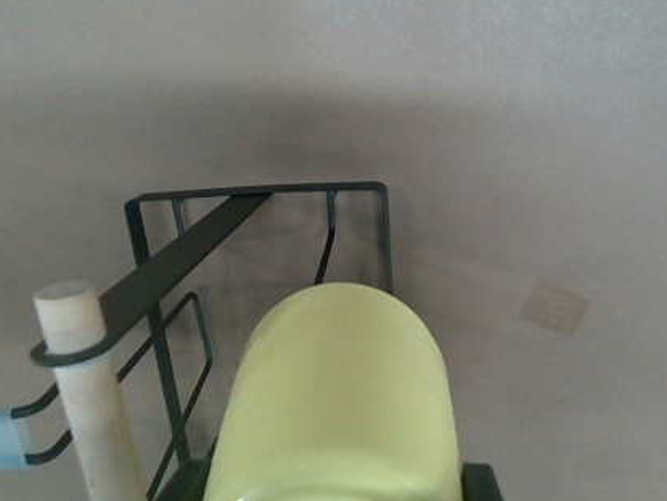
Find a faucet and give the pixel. not in the image
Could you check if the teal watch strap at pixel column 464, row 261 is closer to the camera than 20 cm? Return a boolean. no teal watch strap in this image
